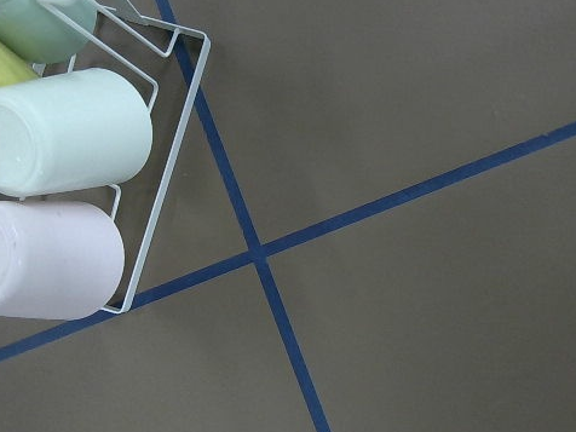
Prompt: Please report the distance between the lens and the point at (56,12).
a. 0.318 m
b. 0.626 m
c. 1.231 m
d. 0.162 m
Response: a.

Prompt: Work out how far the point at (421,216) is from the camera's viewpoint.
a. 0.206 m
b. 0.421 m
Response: b.

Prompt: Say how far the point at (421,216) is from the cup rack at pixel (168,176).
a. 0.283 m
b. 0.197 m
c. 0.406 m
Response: b.

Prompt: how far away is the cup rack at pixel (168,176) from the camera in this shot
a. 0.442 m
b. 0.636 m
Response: a.

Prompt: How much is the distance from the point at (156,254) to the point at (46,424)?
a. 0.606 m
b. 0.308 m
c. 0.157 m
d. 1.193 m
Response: c.

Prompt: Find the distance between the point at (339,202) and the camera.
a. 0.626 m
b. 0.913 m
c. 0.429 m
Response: c.

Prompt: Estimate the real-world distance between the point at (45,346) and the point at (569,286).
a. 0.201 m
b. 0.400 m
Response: b.

